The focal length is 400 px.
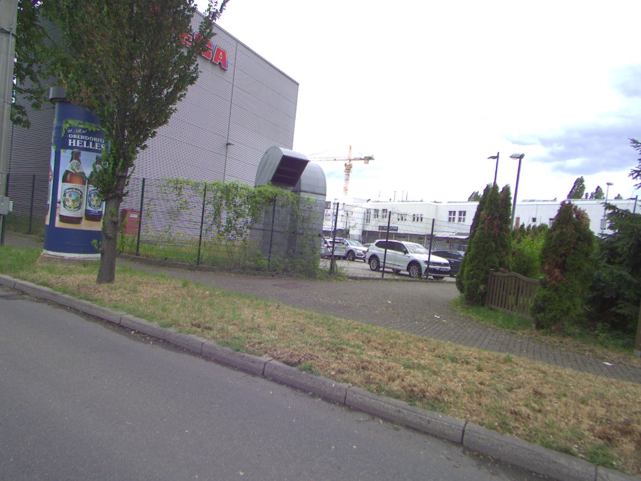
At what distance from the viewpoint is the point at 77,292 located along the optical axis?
6978mm

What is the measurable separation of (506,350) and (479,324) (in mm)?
2236

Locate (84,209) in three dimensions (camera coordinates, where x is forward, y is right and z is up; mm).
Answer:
(9518, -5822, 724)

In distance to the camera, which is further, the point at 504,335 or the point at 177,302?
the point at 504,335

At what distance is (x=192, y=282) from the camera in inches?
400

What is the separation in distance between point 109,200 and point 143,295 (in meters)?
1.84

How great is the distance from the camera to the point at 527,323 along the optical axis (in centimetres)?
884

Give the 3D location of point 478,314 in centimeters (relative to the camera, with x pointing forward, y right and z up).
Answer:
(997, 393, -176)

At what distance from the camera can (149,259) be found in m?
12.8

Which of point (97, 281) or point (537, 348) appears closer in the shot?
point (537, 348)

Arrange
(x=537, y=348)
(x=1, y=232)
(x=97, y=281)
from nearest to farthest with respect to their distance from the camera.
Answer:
(x=537, y=348), (x=97, y=281), (x=1, y=232)

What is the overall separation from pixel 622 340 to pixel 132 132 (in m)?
10.4

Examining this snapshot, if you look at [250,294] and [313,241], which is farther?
[313,241]

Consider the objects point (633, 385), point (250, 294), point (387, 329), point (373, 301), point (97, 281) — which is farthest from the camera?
point (373, 301)

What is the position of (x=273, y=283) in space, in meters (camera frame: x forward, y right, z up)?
(11.58, -1.40, -1.24)

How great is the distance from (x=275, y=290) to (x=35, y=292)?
208 inches

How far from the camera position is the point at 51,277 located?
7.95 meters

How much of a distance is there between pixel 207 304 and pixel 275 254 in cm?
692

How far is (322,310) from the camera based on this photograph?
28.0ft

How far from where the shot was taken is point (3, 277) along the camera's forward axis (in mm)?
7976

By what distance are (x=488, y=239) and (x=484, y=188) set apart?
69.6 inches

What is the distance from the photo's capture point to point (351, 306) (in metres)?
9.30

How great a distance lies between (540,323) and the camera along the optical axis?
27.5 feet
